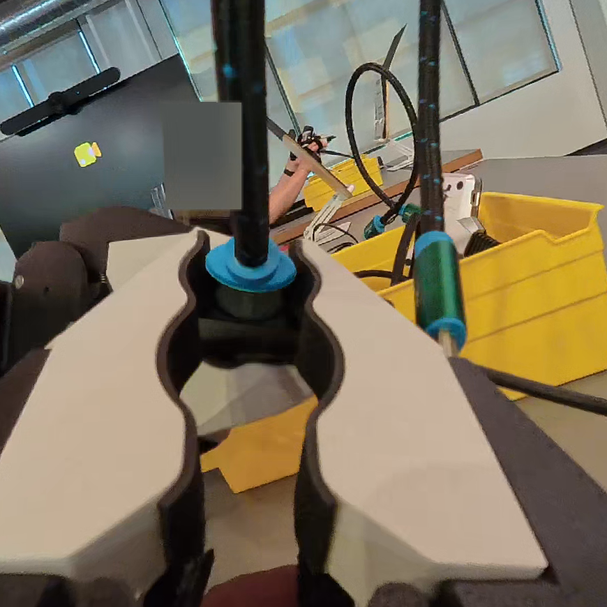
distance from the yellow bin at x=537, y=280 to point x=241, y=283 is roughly 28 cm
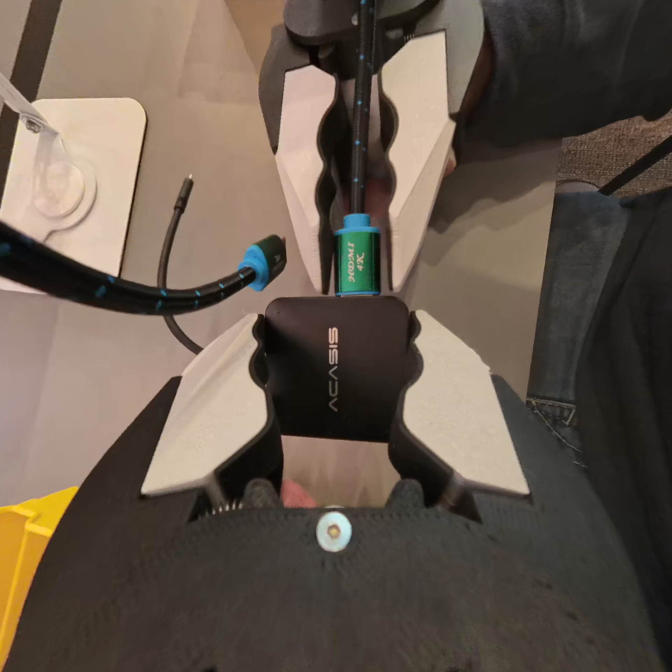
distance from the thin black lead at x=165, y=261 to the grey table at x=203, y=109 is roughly 17 cm
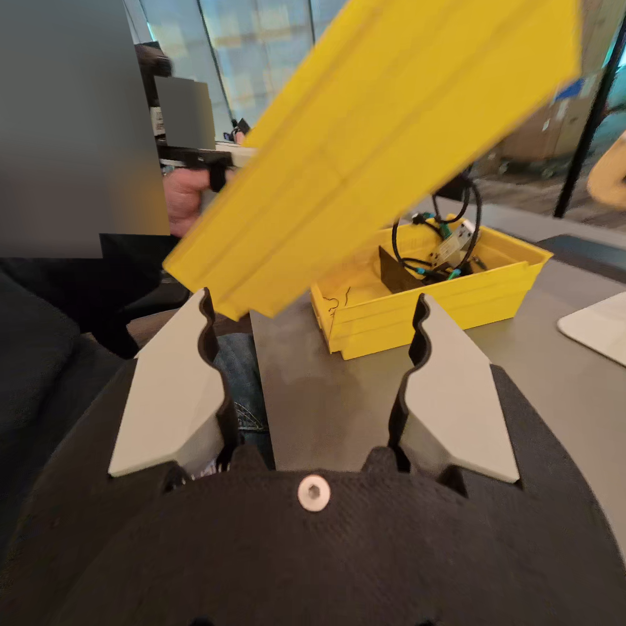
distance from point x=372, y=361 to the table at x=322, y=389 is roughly 8 cm
